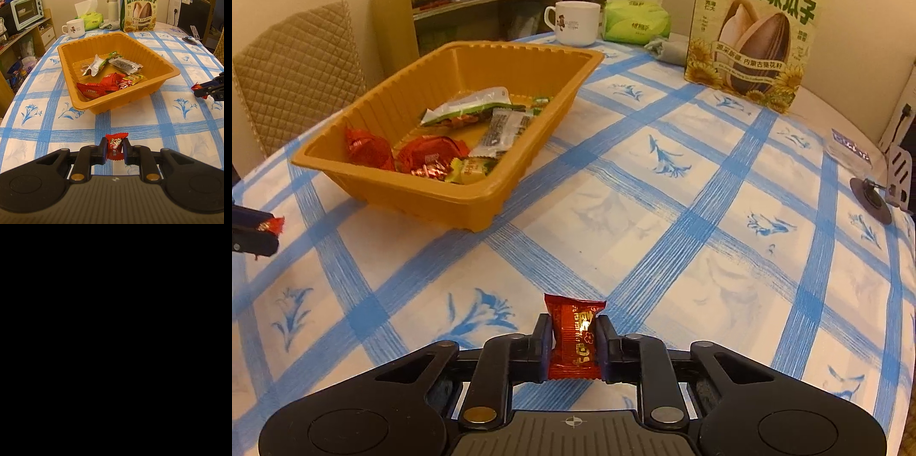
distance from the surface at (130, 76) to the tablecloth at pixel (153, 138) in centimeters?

15.4 centimeters.

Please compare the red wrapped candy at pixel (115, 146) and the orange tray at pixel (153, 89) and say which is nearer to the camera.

The red wrapped candy.

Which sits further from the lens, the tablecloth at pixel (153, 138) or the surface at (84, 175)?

The tablecloth at pixel (153, 138).

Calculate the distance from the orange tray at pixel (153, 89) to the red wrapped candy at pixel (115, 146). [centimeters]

17.2 centimeters.

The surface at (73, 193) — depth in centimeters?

4.8 centimeters.

